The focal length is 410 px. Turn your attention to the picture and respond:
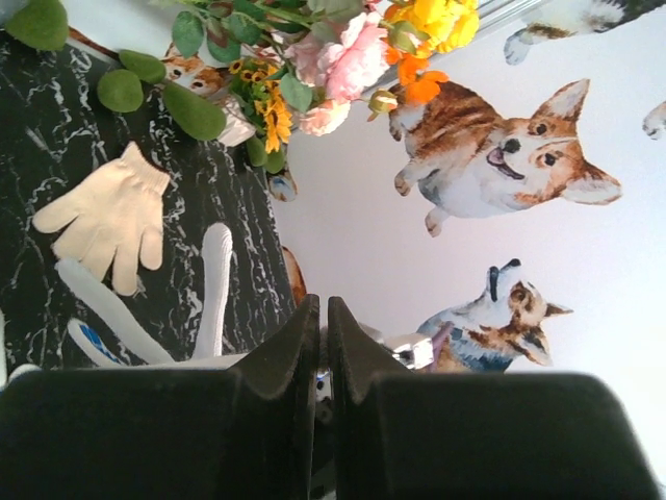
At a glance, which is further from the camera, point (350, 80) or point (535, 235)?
point (535, 235)

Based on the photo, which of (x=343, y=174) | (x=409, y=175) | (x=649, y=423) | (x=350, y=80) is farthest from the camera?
(x=343, y=174)

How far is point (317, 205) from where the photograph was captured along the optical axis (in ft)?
2.883

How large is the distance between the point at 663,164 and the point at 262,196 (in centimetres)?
66.4

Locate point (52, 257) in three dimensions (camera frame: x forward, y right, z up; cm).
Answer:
(42.5, -28.7, -0.4)

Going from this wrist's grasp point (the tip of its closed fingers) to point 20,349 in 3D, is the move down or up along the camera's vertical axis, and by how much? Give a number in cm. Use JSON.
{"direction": "down", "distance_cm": 7.0}

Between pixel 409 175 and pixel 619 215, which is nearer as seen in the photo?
pixel 619 215

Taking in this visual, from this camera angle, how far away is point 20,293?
388 mm

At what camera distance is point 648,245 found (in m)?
0.593

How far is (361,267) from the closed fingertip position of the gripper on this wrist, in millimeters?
676

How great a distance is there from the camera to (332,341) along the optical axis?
10.3 centimetres

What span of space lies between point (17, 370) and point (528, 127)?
2.519 feet

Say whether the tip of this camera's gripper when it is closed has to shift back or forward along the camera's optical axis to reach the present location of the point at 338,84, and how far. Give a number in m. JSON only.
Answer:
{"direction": "forward", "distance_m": 0.200}

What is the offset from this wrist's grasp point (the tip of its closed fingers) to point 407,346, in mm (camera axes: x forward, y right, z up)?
(140, 59, -47)

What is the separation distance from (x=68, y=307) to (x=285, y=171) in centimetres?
58.5

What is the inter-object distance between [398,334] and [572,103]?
0.492m

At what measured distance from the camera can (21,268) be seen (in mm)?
396

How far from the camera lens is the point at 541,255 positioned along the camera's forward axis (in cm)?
66.2

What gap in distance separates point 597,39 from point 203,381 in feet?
2.731

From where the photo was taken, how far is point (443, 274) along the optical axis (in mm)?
740

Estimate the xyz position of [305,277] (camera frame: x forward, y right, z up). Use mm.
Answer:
(882, -42, -51)

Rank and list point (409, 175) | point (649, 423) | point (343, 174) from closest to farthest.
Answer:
point (649, 423) < point (409, 175) < point (343, 174)

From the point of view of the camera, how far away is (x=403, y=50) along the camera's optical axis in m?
0.382

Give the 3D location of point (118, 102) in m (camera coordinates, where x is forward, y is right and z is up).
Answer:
(0.543, -0.278, 0.203)

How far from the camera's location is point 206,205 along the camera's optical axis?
2.176ft

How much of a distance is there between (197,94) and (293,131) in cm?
24.2

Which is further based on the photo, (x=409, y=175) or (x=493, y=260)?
(x=409, y=175)
